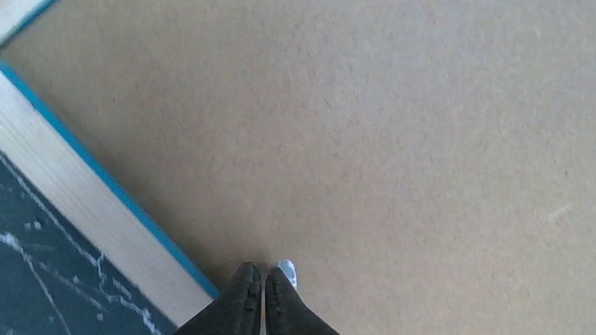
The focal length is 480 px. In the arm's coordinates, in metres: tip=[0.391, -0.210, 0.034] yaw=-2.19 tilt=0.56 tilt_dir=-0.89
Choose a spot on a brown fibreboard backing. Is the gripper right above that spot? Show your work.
Brown fibreboard backing: pixel (436, 122)
Going straight down, the gripper lands at: (258, 266)
Error right in the image ≈ 0.054 m
Error up in the image ≈ 0.046 m
Image right, in the arm's axes = (cos(yaw), sin(yaw)) = (cos(-2.19), sin(-2.19)) = (-0.580, -0.814)
Image up, in the arm's axes = (-sin(yaw), cos(yaw)) = (0.814, -0.580)
Move = error right × image right + error up × image up = 0.054 × (-0.580, -0.814) + 0.046 × (0.814, -0.580) = (0.006, -0.071) m
Goal = tip + move = (0.391, -0.210) + (0.006, -0.071) = (0.397, -0.281) m
Distance to move = √(0.006² + (-0.071)²) = 0.071 m
Lined up (within 0.02 m)? 0.071 ≥ 0.02, so no
